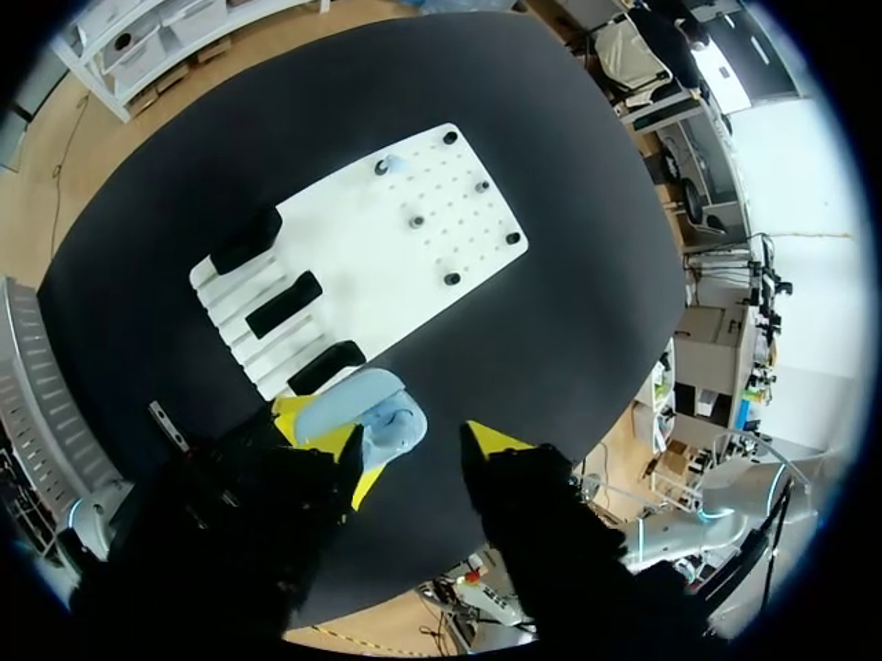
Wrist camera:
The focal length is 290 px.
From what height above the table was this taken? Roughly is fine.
It's 0.25 m up.
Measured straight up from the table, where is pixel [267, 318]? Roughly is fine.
It's 0.03 m up.
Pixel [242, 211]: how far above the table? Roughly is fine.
It's 0.00 m up.
